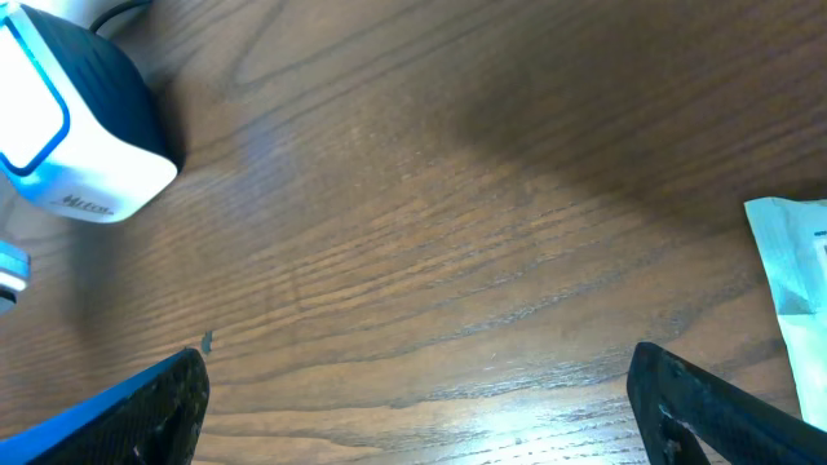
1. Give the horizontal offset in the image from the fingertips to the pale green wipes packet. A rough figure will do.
Right by 134 mm.
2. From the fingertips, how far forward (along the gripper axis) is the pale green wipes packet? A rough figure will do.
65 mm.
